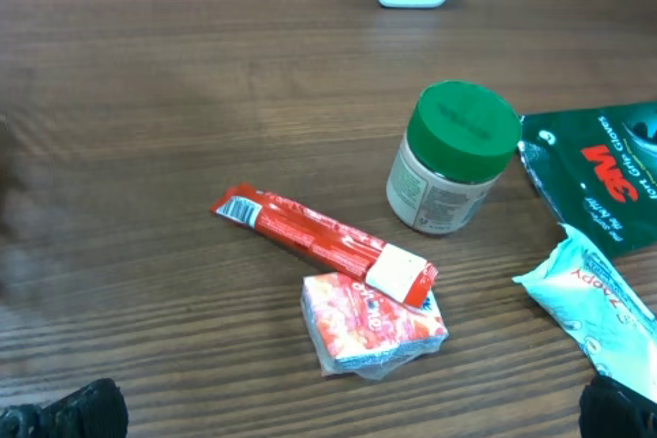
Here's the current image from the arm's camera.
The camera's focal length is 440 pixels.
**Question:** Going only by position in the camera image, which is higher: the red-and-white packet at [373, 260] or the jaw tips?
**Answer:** The red-and-white packet at [373, 260]

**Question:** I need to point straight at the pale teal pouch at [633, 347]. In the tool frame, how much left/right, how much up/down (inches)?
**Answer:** Right 6.8in, down 4.1in

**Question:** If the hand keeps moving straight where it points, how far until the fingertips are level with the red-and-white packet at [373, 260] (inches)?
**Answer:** 6.0in

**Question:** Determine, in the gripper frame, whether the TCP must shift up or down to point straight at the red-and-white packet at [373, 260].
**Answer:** Down

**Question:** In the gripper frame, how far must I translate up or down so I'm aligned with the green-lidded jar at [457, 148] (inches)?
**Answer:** Up 0.5in

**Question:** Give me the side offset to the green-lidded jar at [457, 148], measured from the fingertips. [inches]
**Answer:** Right 2.3in

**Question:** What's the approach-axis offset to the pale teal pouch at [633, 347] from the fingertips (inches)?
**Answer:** 5.7in

